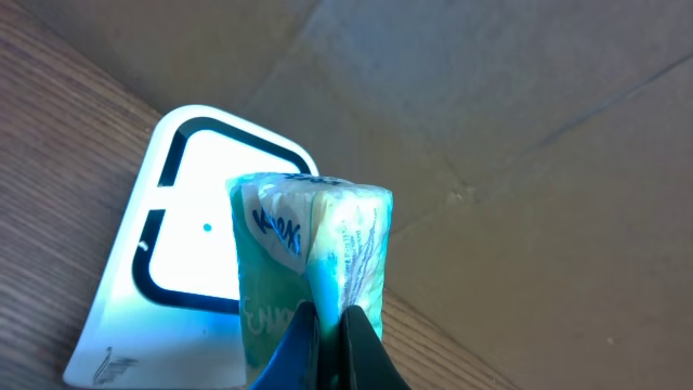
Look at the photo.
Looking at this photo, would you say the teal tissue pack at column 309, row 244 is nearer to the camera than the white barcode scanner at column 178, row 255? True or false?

true

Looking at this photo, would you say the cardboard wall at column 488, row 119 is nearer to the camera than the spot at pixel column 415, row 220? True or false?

true

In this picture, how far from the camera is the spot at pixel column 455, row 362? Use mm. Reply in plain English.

The estimated depth of the spot at pixel column 455, row 362 from the camera is 314 mm.

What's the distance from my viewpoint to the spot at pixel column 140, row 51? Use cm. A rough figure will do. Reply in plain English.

Looking through the camera, the spot at pixel column 140, row 51 is about 24 cm away.

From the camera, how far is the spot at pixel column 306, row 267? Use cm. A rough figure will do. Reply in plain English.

From the lens, the spot at pixel column 306, row 267 is about 8 cm away.

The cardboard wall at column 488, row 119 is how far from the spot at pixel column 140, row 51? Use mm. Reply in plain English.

Measured in 3D, the distance from the spot at pixel column 140, row 51 to the cardboard wall at column 488, row 119 is 236 mm.

